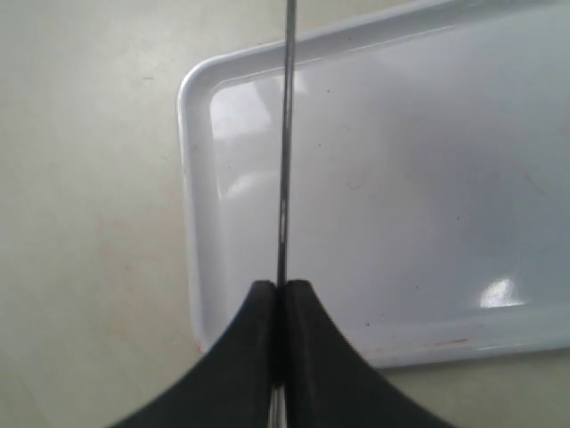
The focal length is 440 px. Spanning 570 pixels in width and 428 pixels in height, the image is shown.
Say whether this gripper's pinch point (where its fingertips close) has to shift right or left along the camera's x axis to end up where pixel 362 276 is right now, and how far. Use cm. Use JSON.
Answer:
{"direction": "right", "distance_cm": 4.3}

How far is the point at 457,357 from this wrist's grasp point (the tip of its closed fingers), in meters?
0.133

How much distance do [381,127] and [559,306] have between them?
0.416 feet

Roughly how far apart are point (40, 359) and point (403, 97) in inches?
10.71

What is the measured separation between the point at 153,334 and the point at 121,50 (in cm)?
19.8

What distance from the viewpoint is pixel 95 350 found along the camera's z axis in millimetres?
267

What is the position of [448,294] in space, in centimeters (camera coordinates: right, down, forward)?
(8.4, 5.0, 22.5)

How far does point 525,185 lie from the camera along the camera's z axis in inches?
9.00

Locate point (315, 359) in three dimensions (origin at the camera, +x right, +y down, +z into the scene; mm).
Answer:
(6, 29, 79)

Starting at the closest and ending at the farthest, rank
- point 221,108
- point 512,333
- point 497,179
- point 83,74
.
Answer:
1. point 512,333
2. point 497,179
3. point 221,108
4. point 83,74

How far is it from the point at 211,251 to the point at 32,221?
13.4 centimetres

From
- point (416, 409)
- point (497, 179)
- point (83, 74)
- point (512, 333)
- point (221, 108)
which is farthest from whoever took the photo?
point (83, 74)

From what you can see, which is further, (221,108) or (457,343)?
(221,108)

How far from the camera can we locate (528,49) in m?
0.244

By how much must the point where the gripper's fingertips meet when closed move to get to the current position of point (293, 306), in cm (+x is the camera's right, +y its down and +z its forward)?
(0.3, -0.7, -2.0)

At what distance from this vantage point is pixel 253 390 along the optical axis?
0.068 metres

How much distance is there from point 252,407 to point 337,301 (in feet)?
0.592

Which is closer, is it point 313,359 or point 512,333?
point 313,359

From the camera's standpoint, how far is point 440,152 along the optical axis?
0.243m

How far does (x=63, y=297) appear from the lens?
11.06 inches

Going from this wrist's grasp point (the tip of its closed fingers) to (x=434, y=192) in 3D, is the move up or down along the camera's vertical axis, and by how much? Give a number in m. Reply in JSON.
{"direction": "up", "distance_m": 0.034}

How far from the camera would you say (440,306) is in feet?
0.738

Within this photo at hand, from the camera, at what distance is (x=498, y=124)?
0.239m

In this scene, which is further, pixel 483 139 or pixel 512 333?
pixel 483 139

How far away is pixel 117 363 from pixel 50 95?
19.6 cm

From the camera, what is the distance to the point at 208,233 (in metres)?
0.265

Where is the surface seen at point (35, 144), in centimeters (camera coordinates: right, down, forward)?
(-17.7, -3.7, 31.6)
